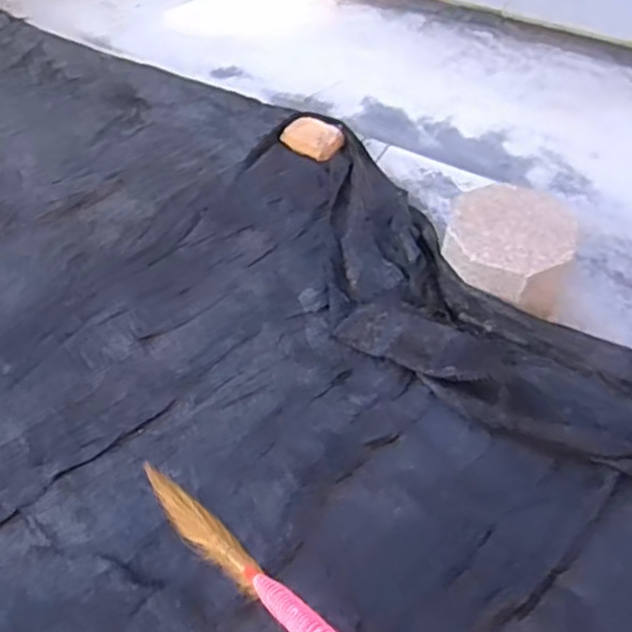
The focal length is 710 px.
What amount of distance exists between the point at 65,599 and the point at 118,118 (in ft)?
4.697

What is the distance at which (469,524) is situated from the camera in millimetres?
1426

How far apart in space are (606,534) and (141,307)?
1.087m

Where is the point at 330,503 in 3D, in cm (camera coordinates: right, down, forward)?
(2.5, 37.1, 143.8)

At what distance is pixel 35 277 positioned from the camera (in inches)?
69.06

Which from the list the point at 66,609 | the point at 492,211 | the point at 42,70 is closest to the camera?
the point at 66,609

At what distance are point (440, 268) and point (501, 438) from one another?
1.327ft

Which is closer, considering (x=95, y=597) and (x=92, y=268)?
(x=95, y=597)

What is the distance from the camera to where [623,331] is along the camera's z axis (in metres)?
1.700

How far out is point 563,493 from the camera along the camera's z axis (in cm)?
144.9

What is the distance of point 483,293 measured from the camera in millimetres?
1616

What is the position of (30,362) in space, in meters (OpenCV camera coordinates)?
(-0.664, 0.108, 1.588)

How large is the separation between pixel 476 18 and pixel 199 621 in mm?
2135

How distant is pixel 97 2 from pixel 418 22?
120.8 centimetres

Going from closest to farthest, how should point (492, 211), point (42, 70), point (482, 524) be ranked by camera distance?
point (482, 524)
point (492, 211)
point (42, 70)

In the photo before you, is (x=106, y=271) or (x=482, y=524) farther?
(x=106, y=271)

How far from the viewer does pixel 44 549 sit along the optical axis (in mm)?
1360

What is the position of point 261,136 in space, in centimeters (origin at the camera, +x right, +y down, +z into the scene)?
(-16.7, -54.1, 209.4)

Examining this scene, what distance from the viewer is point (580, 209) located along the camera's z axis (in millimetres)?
2080

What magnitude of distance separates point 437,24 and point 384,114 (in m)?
0.496

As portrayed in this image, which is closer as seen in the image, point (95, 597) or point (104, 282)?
point (95, 597)

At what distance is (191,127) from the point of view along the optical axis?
2148 millimetres

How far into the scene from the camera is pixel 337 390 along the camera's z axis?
62.35 inches
